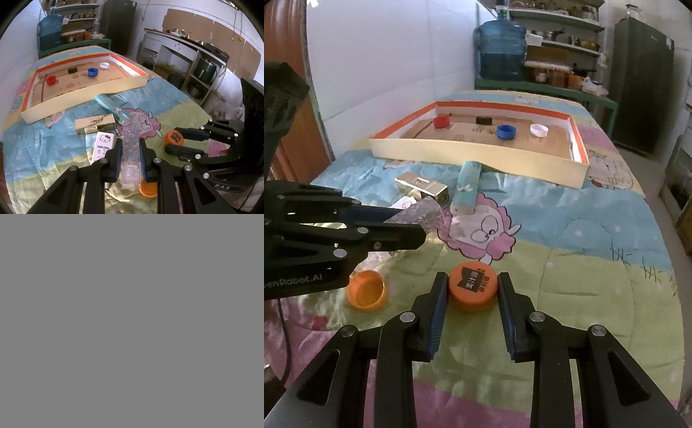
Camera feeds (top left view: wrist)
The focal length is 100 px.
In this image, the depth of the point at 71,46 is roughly 28 inches.
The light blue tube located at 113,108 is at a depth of 7 inches.
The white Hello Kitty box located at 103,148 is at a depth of 5 inches.
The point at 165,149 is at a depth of 5 inches.
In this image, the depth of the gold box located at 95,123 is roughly 5 inches.
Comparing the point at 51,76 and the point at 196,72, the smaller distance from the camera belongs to the point at 51,76.
